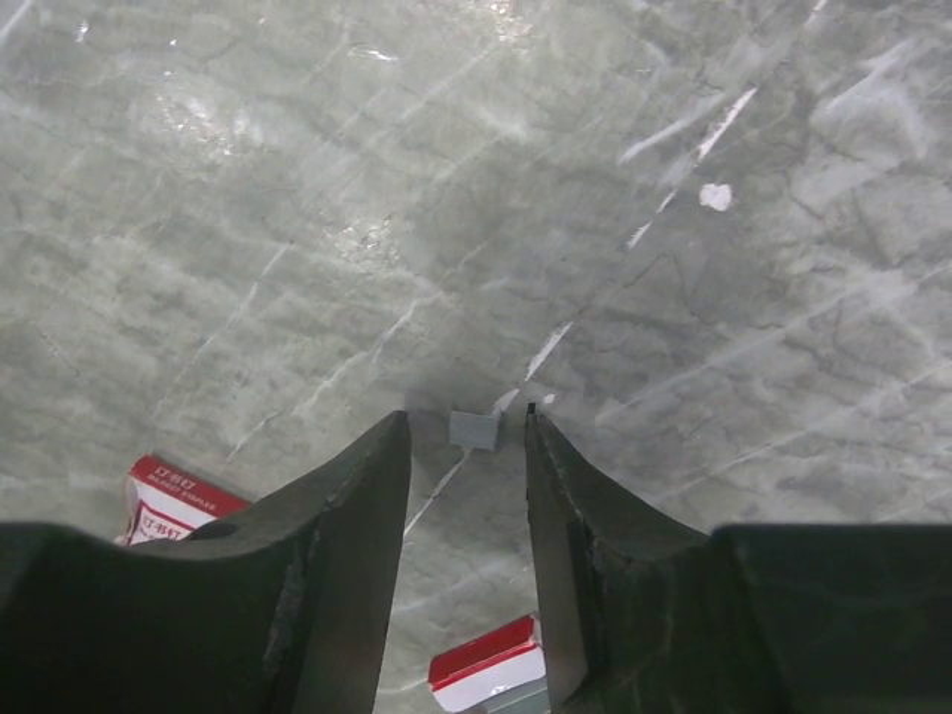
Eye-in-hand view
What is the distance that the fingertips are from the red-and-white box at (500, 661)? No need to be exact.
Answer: around 3 in
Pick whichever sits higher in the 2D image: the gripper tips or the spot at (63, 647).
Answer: the gripper tips
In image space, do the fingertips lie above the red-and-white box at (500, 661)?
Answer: yes
